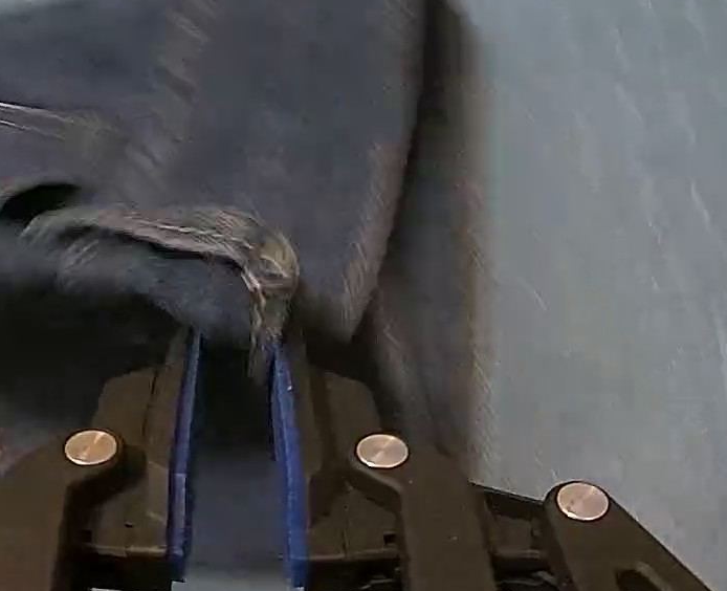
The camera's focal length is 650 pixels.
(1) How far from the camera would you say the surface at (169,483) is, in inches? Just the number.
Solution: 2.9
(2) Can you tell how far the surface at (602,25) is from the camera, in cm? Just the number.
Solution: 20.7
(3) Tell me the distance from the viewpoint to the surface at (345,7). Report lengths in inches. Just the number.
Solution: 7.4
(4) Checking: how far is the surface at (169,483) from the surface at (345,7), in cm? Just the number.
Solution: 16.0
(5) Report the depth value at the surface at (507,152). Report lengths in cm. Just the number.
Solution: 20.3
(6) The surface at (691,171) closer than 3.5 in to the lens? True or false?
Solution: false
